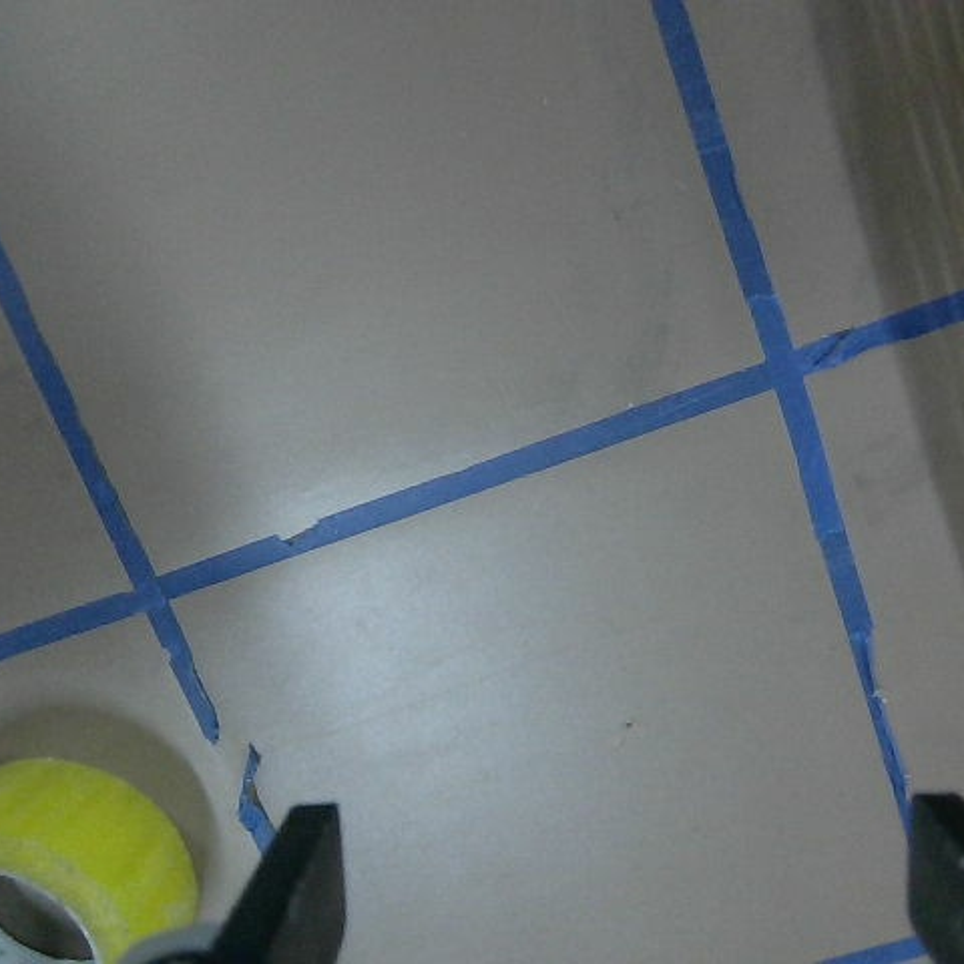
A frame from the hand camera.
Input: To get the tape at 61,828 straight ahead of the gripper, up or down in its camera view?
Output: down
Input: How far in the gripper's pointing direction does the tape at 61,828 lie beyond the fingertips (centimeters)?
Output: 15.6
Input: What left-right shift would put the TCP in line with the tape at 61,828 (centimeters)? Use signs: + is right.
Output: -18.5
